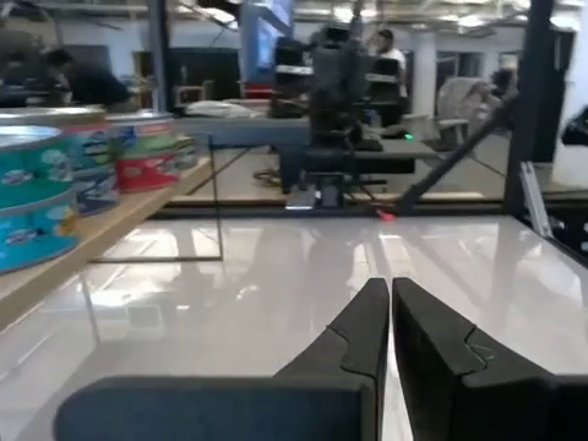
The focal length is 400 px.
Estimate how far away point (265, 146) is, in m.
1.10
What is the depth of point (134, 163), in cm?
35.1
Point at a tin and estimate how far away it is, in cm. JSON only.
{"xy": [14, 238], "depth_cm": 20.0}
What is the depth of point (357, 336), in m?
0.07
